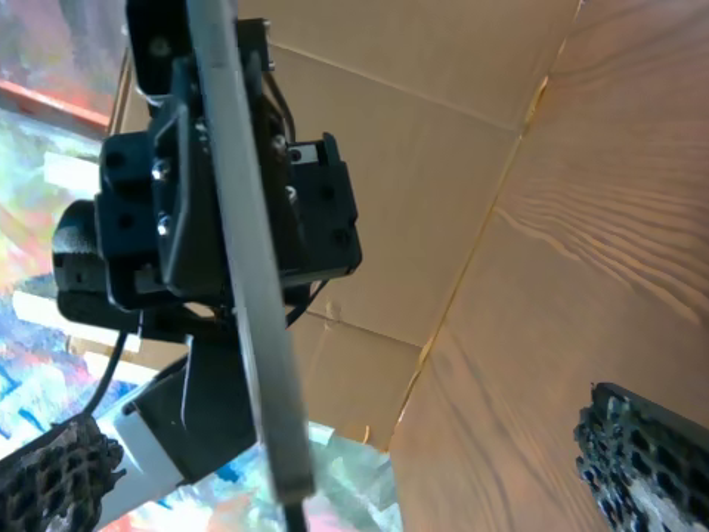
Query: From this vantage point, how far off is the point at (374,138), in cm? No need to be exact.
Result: 74 cm.
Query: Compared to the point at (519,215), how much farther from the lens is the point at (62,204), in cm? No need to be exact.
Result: 11 cm.
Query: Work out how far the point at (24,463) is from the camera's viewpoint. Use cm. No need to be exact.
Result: 7 cm.
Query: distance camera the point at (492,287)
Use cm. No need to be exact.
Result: 67 cm.
